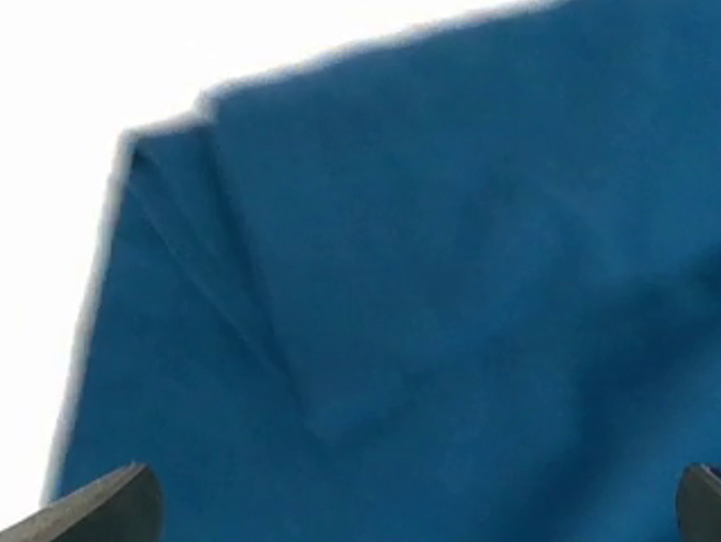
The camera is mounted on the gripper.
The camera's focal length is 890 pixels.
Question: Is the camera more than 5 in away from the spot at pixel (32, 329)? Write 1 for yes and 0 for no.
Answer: 1

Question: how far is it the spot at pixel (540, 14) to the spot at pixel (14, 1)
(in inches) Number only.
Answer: 5.5

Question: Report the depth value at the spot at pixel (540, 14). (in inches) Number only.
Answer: 9.7

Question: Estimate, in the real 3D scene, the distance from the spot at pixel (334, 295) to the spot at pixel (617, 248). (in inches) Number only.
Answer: 3.1

